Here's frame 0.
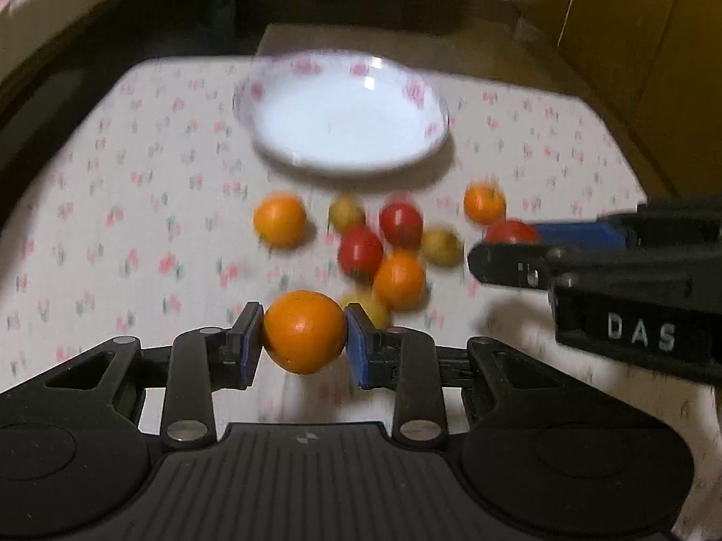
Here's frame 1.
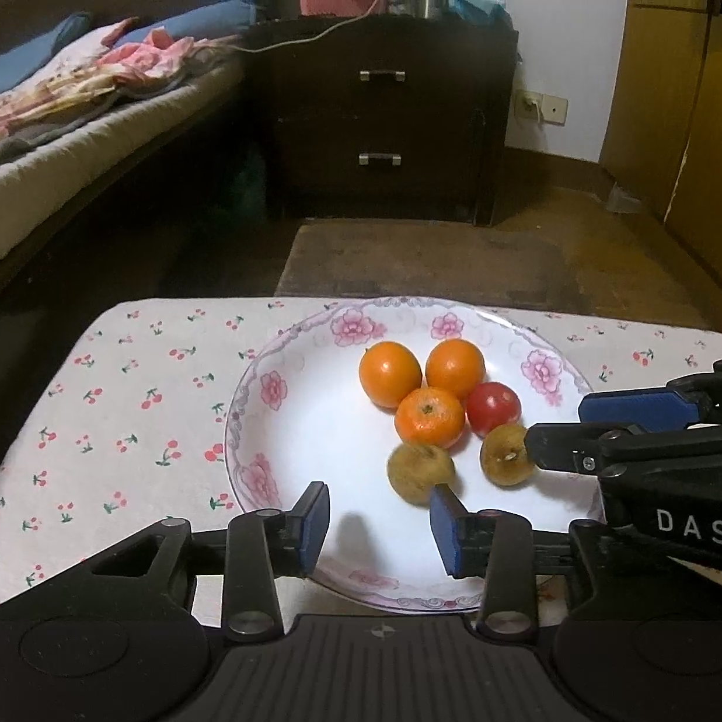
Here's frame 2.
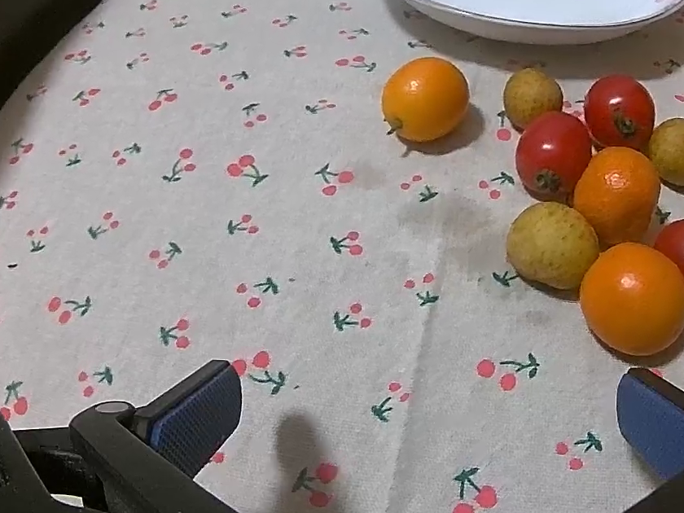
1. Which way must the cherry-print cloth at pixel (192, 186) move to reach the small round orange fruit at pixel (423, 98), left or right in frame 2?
Right.
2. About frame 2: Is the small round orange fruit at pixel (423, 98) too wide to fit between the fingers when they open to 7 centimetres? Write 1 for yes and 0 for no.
0
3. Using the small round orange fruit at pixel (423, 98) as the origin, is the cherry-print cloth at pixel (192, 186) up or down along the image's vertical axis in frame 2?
Down.
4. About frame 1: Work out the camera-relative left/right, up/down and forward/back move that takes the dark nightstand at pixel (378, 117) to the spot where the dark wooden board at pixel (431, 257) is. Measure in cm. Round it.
5 centimetres right, 46 centimetres down, 41 centimetres back.
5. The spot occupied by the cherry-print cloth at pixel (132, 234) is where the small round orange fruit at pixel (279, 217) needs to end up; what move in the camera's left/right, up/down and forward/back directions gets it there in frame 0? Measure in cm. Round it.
11 centimetres left, 1 centimetre down, 2 centimetres forward.
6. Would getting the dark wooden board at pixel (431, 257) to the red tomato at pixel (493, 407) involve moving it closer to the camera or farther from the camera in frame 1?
Closer.
